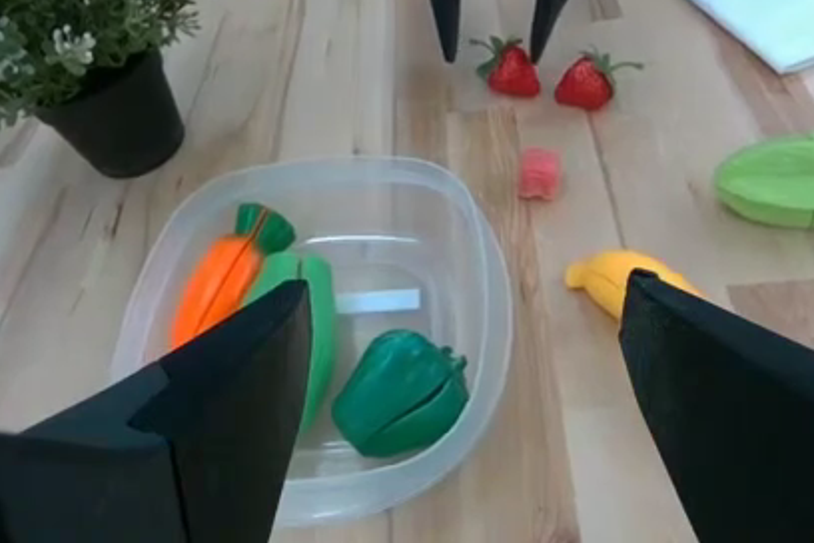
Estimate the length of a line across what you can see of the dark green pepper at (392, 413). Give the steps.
Actual size ~ 5.2 cm
Endpoints: (365, 456), (436, 345)
Size in the image = sqrt((436 - 365)**2 + (456 - 345)**2) = 132 px
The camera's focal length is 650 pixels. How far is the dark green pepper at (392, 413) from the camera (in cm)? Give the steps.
Depth = focal length * actual size / size in the image = 650 * 5.2 / 132 = 25.6 cm
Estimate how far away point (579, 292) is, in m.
0.324
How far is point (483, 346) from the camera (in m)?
0.266
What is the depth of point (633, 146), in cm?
38.2
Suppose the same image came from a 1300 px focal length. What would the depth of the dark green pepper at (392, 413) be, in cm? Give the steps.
Depth = focal length * actual size / size in the image = 1300 * 5.2 / 132 = 51.2 cm
